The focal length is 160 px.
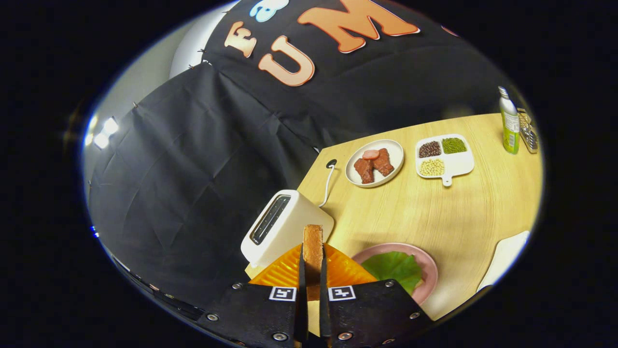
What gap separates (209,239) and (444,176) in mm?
1124

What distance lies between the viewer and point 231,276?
759 mm

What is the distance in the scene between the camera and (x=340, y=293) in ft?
0.203

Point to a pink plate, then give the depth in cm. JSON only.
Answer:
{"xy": [427, 263], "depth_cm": 17.5}

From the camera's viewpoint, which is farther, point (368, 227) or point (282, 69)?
point (282, 69)

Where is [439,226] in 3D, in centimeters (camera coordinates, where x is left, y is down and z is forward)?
(-24.6, 10.4, 22.4)

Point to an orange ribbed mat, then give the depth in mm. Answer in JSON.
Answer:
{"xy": [284, 273], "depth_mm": 89}

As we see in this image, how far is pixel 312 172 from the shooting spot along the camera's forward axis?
740 millimetres

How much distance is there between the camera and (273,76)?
701mm

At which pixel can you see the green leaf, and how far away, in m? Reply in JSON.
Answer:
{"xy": [393, 268], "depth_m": 0.221}

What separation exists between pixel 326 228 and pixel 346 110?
0.667 metres

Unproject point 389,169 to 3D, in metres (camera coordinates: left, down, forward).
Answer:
(-0.211, -0.035, 0.407)

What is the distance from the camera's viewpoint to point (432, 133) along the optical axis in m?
0.394

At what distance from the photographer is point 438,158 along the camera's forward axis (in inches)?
12.24

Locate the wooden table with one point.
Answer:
(458, 213)

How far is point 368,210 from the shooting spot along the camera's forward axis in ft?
1.260

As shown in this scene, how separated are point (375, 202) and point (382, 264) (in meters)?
0.190

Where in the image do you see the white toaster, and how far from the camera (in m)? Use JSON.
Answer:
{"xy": [284, 224], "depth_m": 0.309}

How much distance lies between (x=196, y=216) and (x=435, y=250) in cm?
106.1

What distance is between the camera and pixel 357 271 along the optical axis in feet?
0.297

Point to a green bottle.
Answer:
(510, 123)

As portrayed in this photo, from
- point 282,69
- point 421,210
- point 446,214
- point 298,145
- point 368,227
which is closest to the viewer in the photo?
point 446,214

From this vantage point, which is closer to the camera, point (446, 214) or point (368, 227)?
point (446, 214)
